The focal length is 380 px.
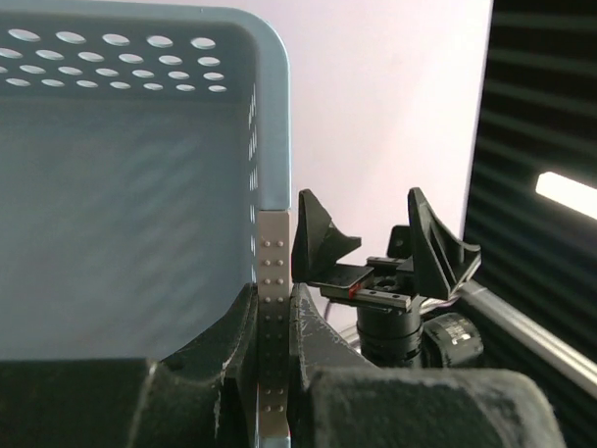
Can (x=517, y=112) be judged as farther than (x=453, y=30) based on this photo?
Yes

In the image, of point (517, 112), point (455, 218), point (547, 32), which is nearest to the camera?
point (455, 218)

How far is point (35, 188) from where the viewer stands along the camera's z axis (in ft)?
0.639

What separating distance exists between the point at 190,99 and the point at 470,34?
0.581 meters

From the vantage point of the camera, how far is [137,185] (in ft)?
0.649

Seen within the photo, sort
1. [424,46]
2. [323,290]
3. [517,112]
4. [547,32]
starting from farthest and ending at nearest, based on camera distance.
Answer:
[517,112], [547,32], [424,46], [323,290]

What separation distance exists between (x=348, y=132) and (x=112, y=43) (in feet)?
1.575

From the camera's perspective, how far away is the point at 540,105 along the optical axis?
147.4 centimetres

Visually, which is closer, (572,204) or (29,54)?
(29,54)

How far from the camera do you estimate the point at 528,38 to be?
1452 mm

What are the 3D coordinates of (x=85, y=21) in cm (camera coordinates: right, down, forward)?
(-7.0, -6.7, 12.4)

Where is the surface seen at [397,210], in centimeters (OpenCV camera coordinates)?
(18.5, -2.6, 71.4)

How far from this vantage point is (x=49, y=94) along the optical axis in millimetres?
189

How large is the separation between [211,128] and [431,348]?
0.963ft

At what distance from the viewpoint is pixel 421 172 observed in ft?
2.291

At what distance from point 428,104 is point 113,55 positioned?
1.909ft

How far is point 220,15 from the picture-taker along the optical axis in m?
0.124

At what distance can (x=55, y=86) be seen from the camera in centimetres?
17.9

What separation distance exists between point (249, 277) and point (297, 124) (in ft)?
1.261

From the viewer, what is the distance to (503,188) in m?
1.799

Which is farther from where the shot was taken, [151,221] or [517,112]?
[517,112]

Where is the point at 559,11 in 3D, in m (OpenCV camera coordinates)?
(0.918, -0.749, 1.330)

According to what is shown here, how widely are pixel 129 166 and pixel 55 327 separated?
0.093 metres
